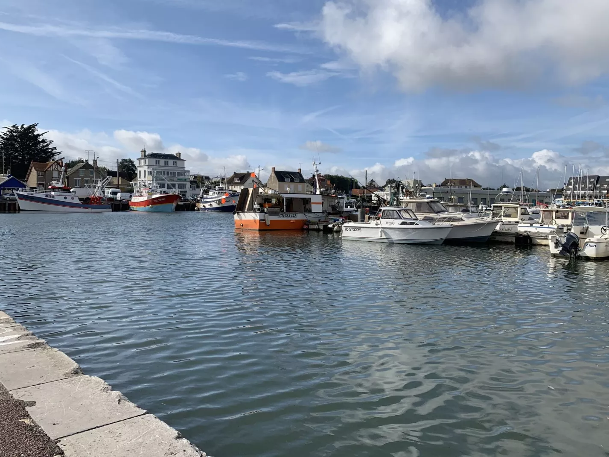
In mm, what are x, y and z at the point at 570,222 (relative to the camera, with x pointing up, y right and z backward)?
(430, 18740, -32206)

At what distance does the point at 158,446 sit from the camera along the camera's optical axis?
4.20 m

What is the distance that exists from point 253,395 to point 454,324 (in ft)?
18.8

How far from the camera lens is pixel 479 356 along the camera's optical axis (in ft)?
27.5

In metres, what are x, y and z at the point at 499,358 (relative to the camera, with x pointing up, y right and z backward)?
(-2.35, 3.53, -8.31)

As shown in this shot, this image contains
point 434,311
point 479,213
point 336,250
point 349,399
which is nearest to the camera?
point 349,399

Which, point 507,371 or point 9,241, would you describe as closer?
point 507,371

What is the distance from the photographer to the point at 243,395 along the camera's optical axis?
6734 millimetres

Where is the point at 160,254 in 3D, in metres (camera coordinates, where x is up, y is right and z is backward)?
(-1.32, -7.21, -23.36)

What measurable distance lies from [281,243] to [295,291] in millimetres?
16982

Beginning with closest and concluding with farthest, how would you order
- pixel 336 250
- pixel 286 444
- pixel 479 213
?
pixel 286 444 → pixel 336 250 → pixel 479 213

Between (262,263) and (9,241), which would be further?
(9,241)

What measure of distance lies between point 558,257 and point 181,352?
2237 cm

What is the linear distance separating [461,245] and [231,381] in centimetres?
2598

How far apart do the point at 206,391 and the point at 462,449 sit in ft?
11.9

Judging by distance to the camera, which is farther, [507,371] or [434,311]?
[434,311]

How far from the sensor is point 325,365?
7.91 meters

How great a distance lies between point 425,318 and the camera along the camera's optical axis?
36.6 feet

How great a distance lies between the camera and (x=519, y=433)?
5651mm

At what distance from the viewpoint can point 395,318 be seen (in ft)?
36.4

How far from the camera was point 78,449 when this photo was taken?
13.4 ft

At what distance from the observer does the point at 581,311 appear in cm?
1218

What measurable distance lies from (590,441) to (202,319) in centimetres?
789
